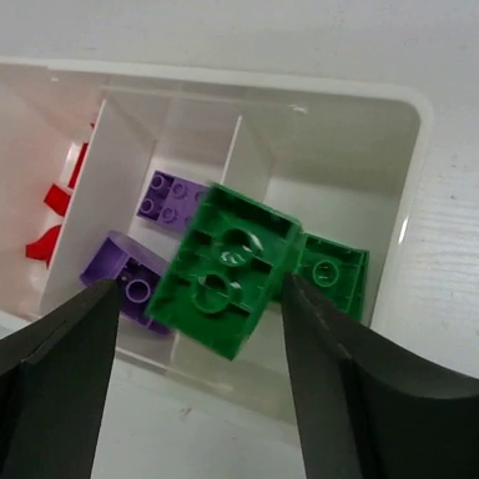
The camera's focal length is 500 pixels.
<question>If a radar at the camera scanned the scene, which of the green lego at [212, 293] or the purple lego at [171, 200] would give the longer echo delay? Format: JSON</question>
<answer>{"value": "the purple lego"}</answer>
<question>Applying a synthetic depth-of-field filter focused right near the lens, which would lose more detail, the purple lego at [171, 200] or the green lego at [212, 293]? Format: JSON</question>
<answer>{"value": "the purple lego"}</answer>
